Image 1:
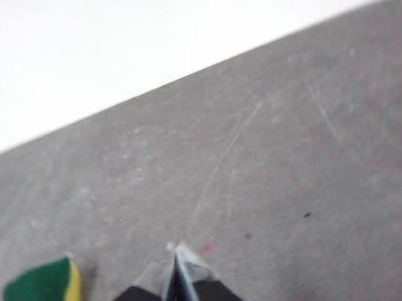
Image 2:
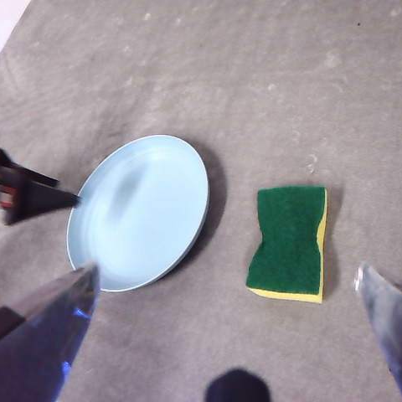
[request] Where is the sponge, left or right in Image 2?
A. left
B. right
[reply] B.
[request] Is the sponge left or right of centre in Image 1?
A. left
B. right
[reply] A.
